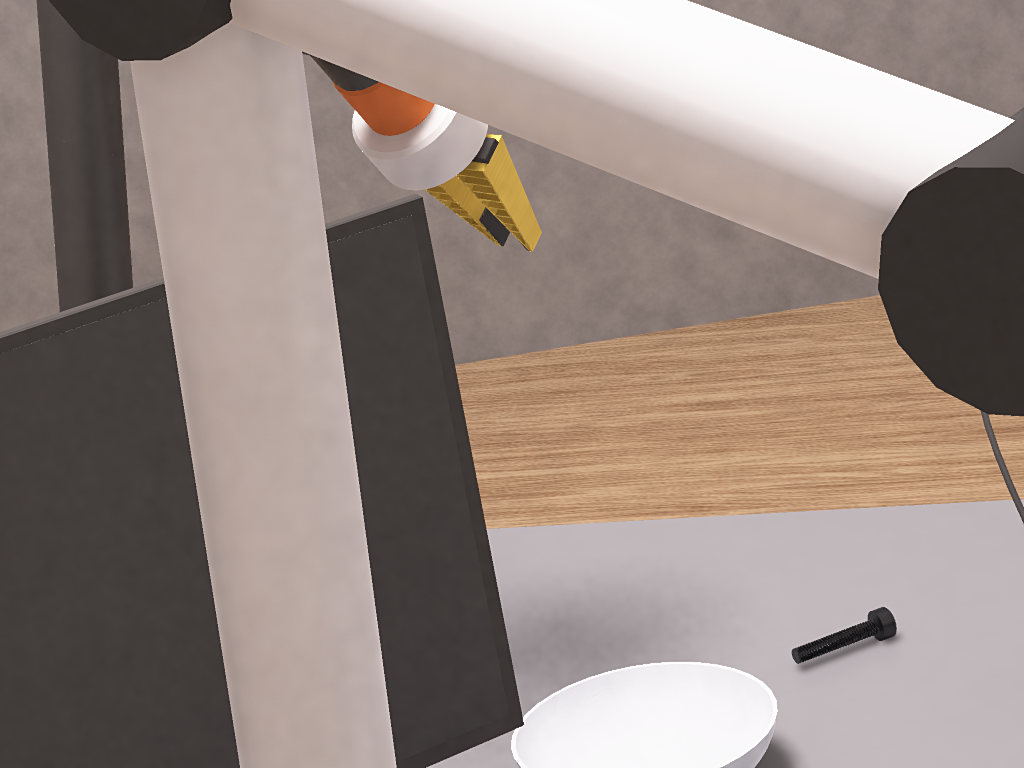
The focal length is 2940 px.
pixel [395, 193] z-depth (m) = 5.27
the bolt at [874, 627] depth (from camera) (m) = 2.11
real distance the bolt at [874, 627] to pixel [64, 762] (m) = 0.70
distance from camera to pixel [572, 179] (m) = 5.27
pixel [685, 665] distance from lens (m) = 2.03
